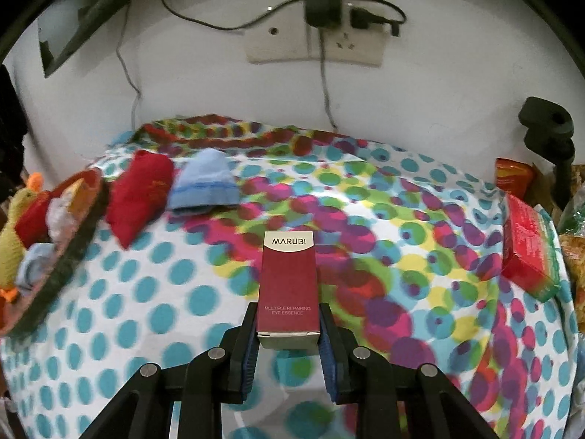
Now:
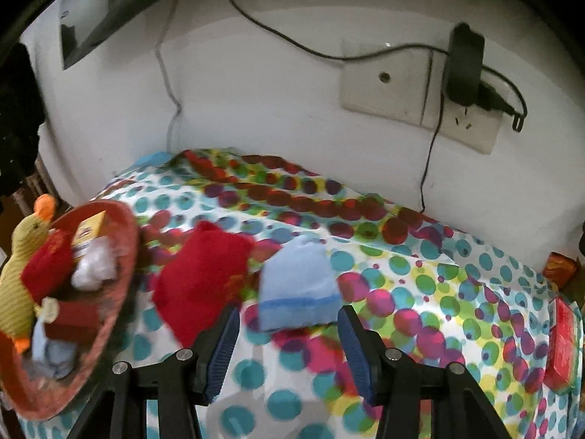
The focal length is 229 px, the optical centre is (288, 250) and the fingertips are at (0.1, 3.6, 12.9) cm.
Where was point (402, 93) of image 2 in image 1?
[289, 38]
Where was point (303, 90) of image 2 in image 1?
[221, 58]
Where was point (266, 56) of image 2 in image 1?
[192, 40]
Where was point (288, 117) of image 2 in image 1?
[214, 81]
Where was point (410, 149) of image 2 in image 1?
[308, 79]
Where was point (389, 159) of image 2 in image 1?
[294, 93]
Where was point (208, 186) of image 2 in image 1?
[161, 146]
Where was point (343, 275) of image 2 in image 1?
[249, 179]
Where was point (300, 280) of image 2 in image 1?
[197, 172]
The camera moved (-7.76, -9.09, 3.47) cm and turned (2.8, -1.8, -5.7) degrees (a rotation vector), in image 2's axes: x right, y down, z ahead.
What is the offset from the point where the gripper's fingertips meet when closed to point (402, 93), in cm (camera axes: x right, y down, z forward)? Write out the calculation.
Same point in image 1: (289, 38)
Lens distortion: too large to triangulate
Depth ~ 16.0 cm
Right of the camera ~ 10.8 cm
Down from the camera ~ -15.0 cm
Offset = (right, down, depth) - fingertips = (10.8, -15.0, 16.0) - (0.1, 3.6, 12.9) = (10.7, -18.6, 3.1) cm
If I closed now, would that point be between the fingertips? no
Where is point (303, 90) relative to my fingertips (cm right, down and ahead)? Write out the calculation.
Same point in image 1: (221, 58)
Lens distortion: too large to triangulate
Depth ~ 20.6 cm
Right of the camera ~ 1.6 cm
Down from the camera ~ -17.6 cm
Offset = (right, down, depth) - fingertips = (1.6, -17.6, 20.6) - (0.1, 3.6, 12.9) = (1.5, -21.2, 7.7) cm
If I closed now, would that point be between the fingertips? no
